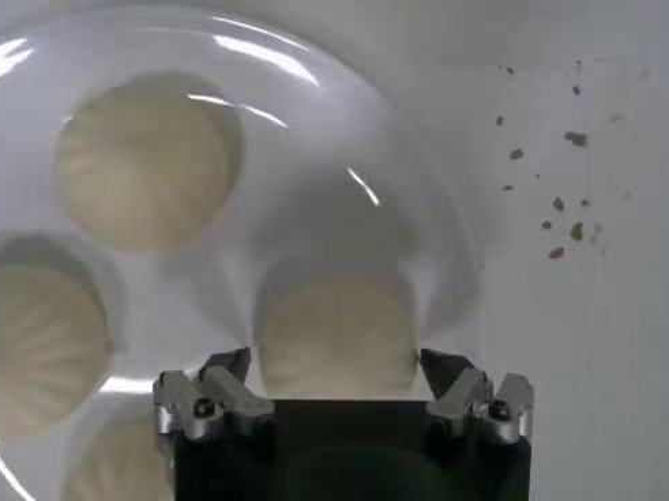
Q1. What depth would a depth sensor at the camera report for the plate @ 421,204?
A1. 25.1 cm

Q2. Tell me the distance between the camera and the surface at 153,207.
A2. 22.8 cm

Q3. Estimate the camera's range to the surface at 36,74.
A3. 21.0 cm

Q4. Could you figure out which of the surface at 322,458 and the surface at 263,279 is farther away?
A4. the surface at 263,279

